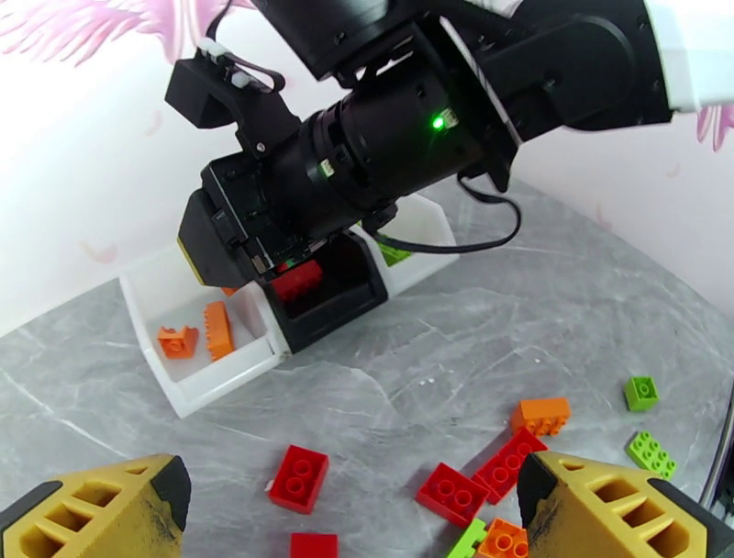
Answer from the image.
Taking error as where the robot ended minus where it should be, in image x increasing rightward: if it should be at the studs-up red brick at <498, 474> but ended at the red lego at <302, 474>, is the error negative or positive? negative
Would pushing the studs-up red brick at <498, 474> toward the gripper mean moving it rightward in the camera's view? no
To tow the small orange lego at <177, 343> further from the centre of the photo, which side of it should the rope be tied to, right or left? left
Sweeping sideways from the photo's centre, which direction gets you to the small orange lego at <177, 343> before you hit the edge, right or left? left
